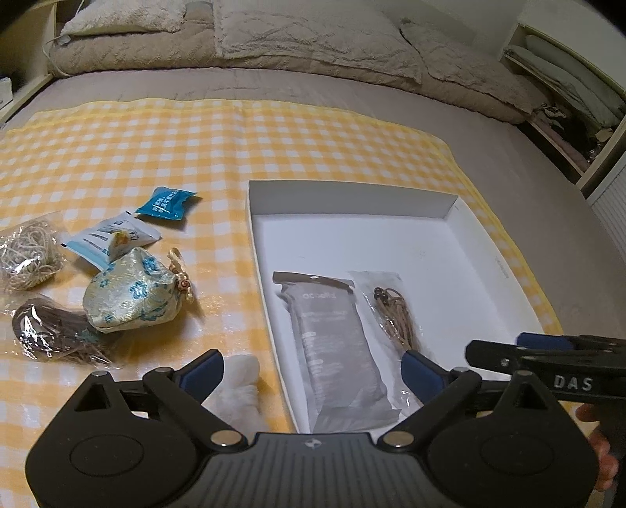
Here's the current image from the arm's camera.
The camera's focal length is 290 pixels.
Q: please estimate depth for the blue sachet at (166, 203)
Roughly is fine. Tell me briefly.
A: Looks like 29 cm.
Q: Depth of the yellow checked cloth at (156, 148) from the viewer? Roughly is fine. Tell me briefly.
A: Estimated at 36 cm.
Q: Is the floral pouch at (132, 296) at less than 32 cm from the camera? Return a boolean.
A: True
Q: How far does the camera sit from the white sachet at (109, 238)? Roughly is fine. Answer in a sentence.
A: It's roughly 23 cm from the lens.
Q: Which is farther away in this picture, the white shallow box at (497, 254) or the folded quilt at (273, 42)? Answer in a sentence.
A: The folded quilt is further.
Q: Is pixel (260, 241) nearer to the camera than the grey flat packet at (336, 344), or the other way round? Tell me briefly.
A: The grey flat packet at (336, 344), I think.
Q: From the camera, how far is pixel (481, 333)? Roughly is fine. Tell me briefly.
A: Looks like 32 cm.
